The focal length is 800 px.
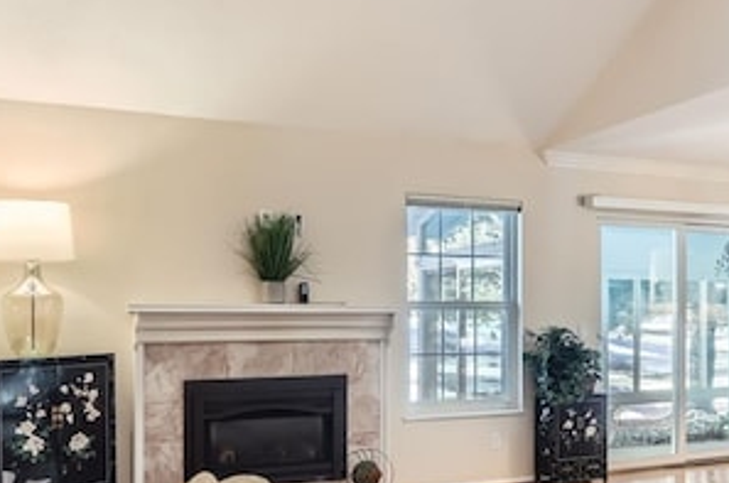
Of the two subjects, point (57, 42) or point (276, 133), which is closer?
point (57, 42)

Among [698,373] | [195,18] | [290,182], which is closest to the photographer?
[195,18]

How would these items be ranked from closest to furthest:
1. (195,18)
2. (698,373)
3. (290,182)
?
(195,18) < (290,182) < (698,373)

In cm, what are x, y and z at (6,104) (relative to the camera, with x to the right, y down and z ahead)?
(-198, -74, 477)

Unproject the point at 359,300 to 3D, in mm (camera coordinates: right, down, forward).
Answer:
(-19, 400, 5271)

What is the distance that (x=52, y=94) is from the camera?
4.76 meters

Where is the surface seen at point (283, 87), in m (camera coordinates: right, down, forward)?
(-0.46, -0.90, 4.89)

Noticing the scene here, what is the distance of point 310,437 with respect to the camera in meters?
5.01

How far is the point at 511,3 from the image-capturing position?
14.6ft

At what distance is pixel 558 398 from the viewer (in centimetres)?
538

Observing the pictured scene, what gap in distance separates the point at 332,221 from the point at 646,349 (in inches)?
108

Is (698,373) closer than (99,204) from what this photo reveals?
No

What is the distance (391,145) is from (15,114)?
7.32 ft

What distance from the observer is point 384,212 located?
5.37 m

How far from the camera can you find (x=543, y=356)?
18.0 feet

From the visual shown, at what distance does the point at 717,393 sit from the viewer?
20.8 feet

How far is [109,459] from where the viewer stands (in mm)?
4362

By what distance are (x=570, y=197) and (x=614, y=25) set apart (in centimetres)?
154

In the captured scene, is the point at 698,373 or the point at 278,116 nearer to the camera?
the point at 278,116

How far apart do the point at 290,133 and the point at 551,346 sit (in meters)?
2.28

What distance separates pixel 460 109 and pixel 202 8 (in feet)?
5.75

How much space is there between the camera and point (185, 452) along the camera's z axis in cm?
470

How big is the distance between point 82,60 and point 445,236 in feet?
8.21
